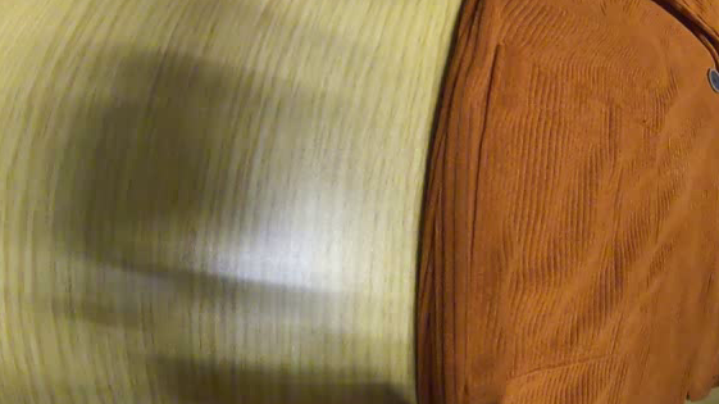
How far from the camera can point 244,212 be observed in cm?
10.4

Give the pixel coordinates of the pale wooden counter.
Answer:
(180, 184)

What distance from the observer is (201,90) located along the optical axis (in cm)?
10.0

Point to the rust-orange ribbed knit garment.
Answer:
(596, 210)

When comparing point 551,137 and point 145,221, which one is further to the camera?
point 551,137

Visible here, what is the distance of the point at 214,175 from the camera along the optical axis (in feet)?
0.333

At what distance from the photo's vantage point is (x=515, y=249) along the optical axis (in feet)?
0.403

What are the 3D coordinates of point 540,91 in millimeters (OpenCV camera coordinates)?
(60, -47, 130)

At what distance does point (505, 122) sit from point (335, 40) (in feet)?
0.198

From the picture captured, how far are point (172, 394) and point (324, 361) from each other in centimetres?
4.7

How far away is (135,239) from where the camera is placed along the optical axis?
0.094 m

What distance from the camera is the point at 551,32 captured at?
13.4cm

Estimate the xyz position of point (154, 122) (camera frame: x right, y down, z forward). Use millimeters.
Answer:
(-54, -25, 95)

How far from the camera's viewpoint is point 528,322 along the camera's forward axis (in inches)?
4.73

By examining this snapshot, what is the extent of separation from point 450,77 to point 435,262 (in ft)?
0.208

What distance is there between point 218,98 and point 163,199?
31 mm

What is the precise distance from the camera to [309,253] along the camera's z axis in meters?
0.109
